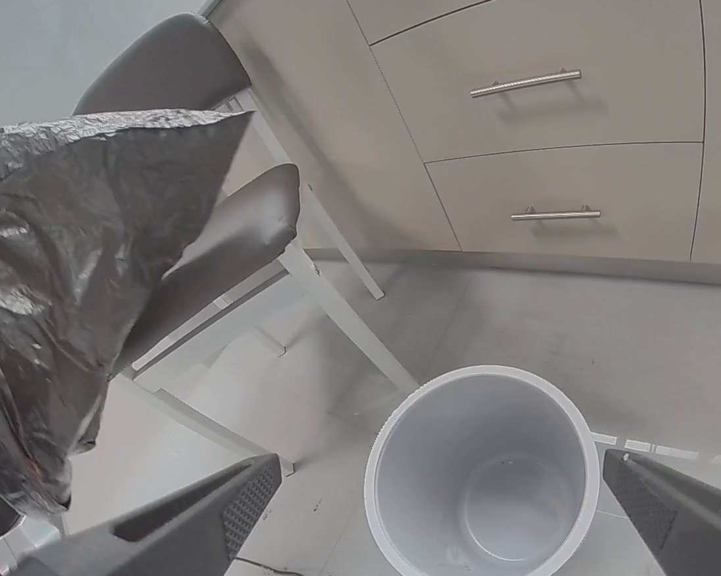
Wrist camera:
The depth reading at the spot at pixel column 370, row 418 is 684 millimetres.
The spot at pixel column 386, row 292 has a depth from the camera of 946 millimetres.
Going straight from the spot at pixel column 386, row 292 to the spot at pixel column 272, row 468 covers 860 millimetres.
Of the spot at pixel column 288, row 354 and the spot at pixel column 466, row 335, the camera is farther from the spot at pixel column 288, row 354.
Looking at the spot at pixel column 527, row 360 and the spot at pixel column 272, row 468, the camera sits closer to the spot at pixel column 272, row 468.
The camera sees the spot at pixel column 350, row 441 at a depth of 670 millimetres.
